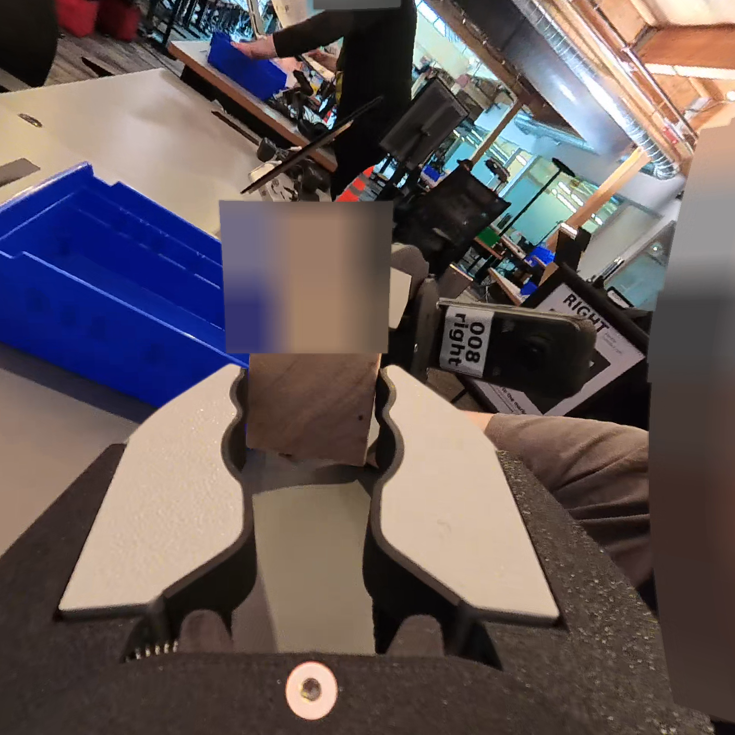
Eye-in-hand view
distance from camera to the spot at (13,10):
102.5 cm.
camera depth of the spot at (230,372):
11.5 cm.
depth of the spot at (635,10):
519.9 cm.
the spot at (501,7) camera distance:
521.3 cm.
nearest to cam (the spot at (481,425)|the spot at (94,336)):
The spot at (94,336).
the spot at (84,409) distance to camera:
33.4 cm.
